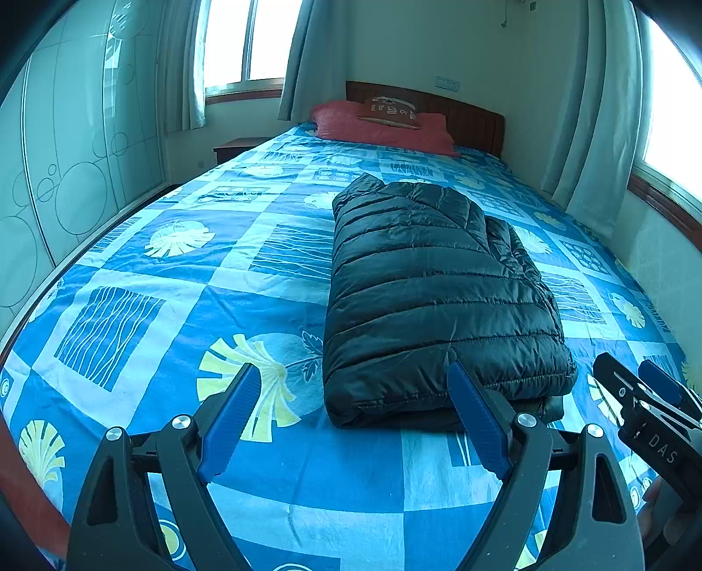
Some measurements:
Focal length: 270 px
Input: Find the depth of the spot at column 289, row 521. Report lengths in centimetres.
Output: 13.3
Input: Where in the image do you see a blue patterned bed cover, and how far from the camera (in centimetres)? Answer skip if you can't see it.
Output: column 176, row 286, 29.7 cm
